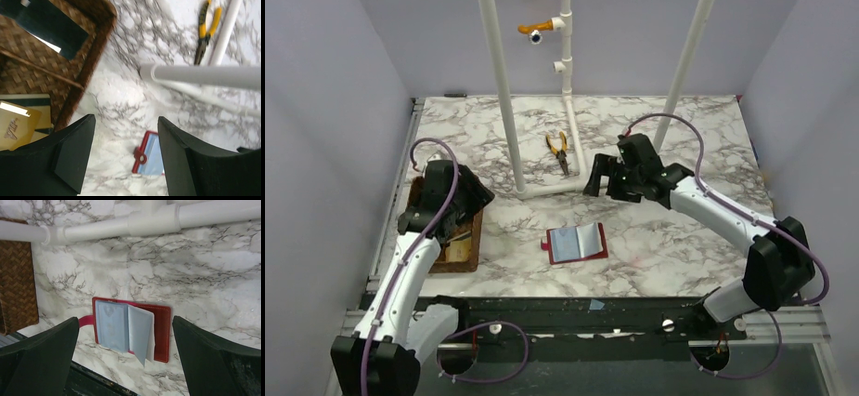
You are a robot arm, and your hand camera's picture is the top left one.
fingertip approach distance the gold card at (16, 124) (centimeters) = 3.9
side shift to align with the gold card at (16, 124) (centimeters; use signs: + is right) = -16.2
